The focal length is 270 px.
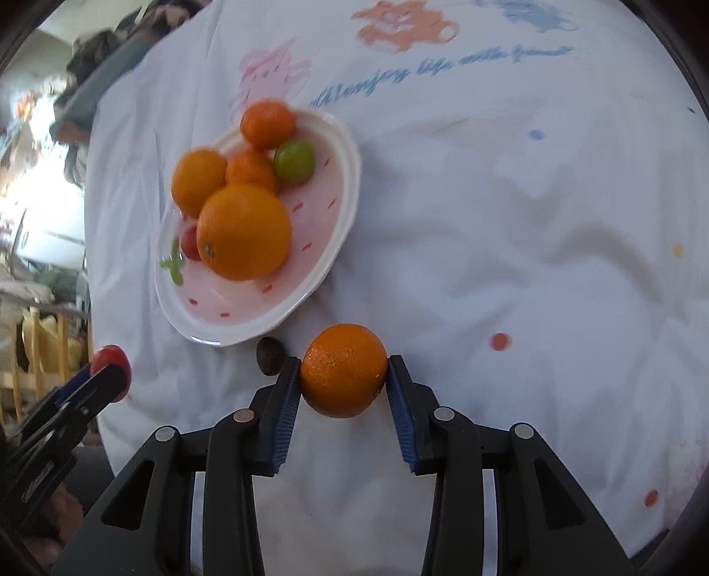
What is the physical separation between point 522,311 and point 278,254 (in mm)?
142

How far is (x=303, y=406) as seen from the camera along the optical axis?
155 millimetres

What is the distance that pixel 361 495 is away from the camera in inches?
4.81

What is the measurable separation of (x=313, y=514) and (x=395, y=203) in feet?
0.644

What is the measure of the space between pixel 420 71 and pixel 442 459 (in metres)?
0.249

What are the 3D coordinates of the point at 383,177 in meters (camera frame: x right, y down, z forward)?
(0.025, -0.074, 0.159)

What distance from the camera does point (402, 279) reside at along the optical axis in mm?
146

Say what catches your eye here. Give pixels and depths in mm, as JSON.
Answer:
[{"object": "loose orange", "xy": [342, 377], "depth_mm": 103}]

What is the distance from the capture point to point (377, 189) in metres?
0.160

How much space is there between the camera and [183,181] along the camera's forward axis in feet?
0.567

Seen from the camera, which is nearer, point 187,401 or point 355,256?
point 355,256

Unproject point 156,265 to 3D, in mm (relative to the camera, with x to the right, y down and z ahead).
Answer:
(-169, -26, 204)

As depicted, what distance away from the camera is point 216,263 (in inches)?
5.96

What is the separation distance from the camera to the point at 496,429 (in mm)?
72

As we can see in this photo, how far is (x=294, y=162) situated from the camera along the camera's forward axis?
173mm

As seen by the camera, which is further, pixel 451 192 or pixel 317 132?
pixel 317 132

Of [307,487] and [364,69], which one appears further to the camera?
[364,69]

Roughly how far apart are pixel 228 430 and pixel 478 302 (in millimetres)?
126
